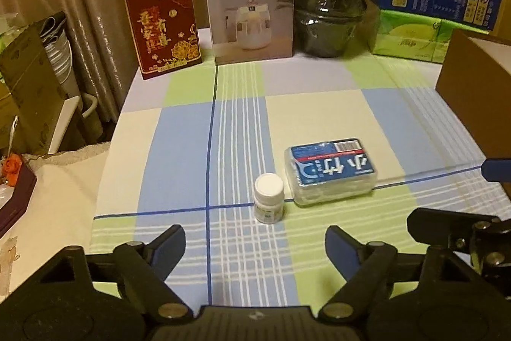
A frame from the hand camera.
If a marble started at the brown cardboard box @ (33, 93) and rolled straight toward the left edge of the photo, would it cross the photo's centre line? no
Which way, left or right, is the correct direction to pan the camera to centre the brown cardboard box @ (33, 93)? left
